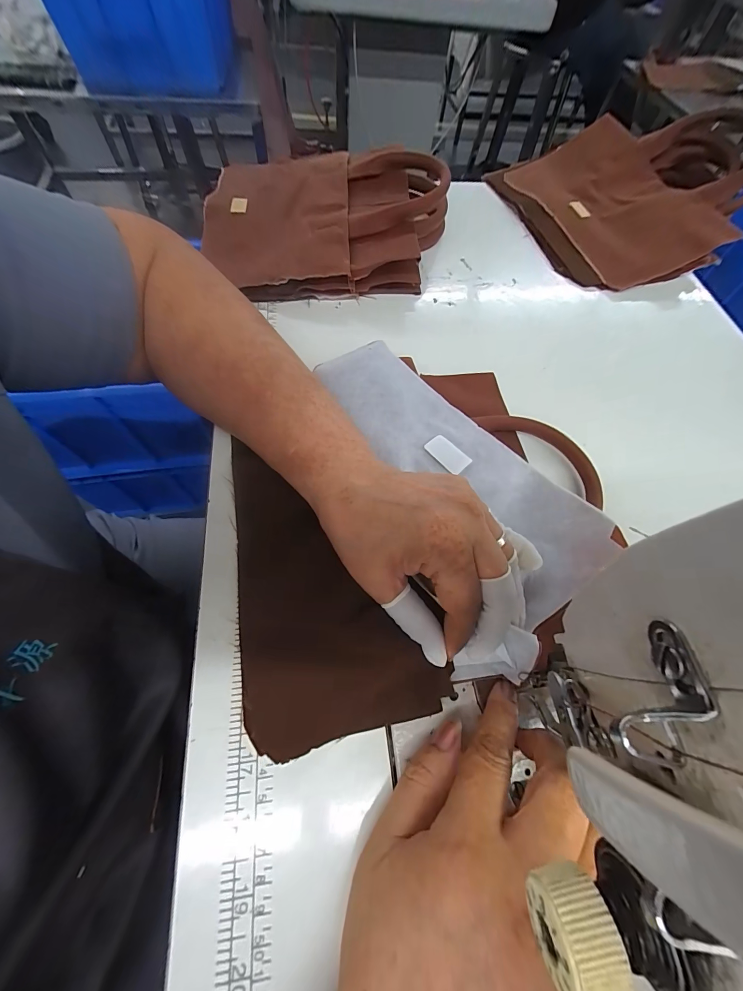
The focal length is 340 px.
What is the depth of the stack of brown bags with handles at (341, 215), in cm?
36.6
